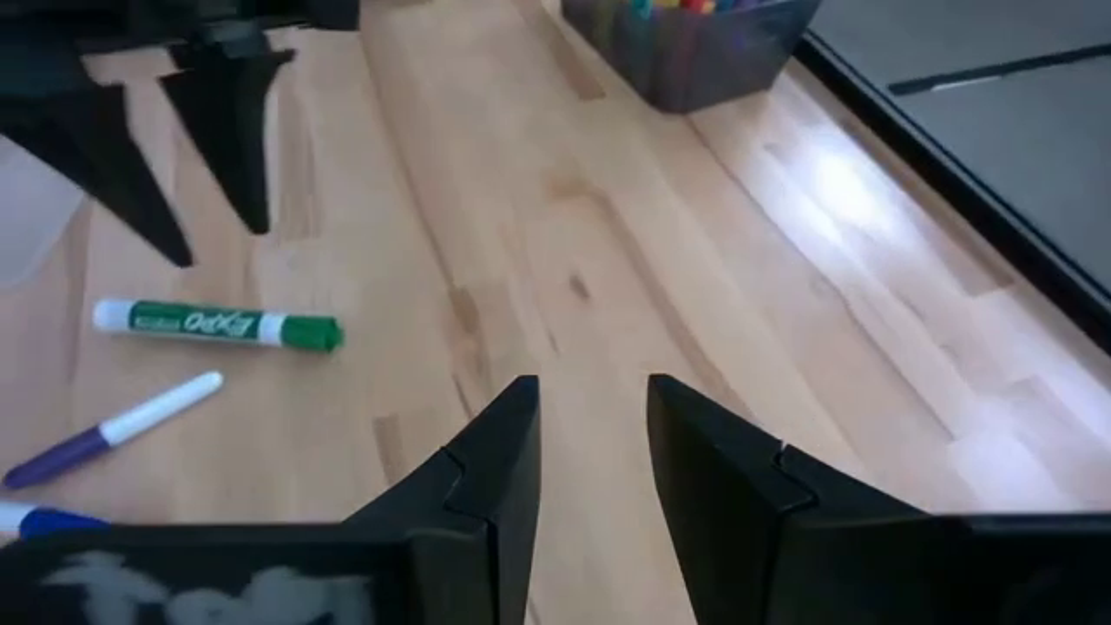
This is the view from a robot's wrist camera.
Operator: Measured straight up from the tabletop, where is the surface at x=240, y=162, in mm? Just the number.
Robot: 92
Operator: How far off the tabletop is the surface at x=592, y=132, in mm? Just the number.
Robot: 0
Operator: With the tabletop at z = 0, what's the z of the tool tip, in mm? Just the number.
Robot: 161
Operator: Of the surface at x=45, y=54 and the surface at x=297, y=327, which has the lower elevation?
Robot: surface at x=297, y=327
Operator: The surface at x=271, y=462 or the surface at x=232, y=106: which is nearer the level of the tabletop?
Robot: surface at x=271, y=462
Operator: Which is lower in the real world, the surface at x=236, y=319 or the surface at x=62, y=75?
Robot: surface at x=236, y=319
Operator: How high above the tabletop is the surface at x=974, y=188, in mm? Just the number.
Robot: 17
